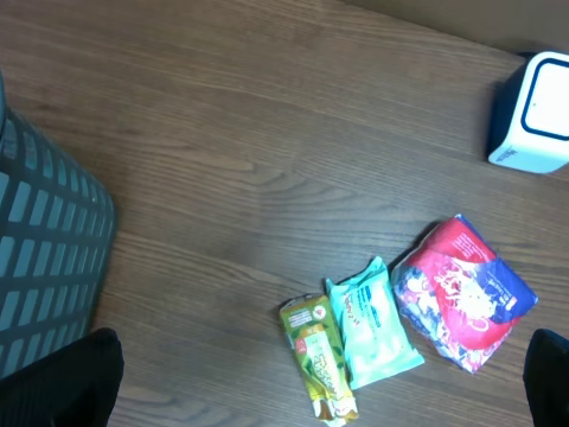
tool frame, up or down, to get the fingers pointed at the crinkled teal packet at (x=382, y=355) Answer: down
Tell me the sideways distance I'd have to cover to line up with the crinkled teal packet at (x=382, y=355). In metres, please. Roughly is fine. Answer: right: 0.07 m
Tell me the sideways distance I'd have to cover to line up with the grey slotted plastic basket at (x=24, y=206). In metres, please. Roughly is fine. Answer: left: 0.19 m
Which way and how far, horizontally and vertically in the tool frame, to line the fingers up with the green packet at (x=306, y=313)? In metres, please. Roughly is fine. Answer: left: 0.01 m, down: 0.21 m
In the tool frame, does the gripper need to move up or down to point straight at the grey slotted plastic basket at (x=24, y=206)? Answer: down
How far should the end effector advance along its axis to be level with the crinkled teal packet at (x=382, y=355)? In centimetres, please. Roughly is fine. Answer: ~25 cm
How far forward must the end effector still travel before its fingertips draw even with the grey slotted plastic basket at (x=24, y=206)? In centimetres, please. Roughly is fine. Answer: ~15 cm
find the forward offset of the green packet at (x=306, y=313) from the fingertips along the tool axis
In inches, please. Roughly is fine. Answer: ~10 in
